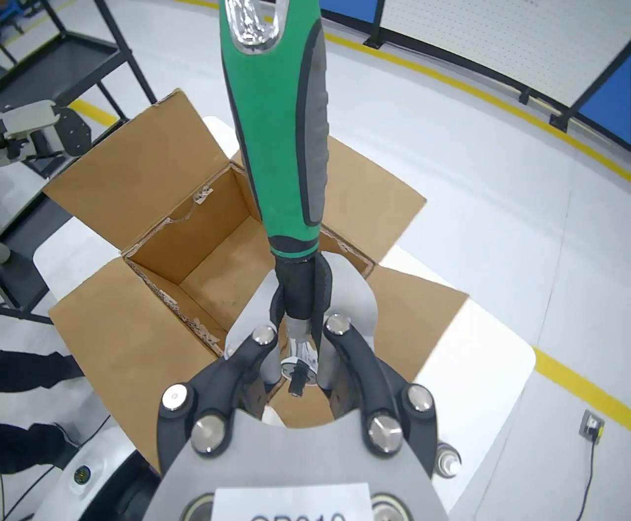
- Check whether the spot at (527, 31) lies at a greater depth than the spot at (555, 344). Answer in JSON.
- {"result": true}
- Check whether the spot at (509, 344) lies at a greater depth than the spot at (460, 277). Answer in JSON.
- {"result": false}
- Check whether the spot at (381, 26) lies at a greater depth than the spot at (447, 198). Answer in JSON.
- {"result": true}
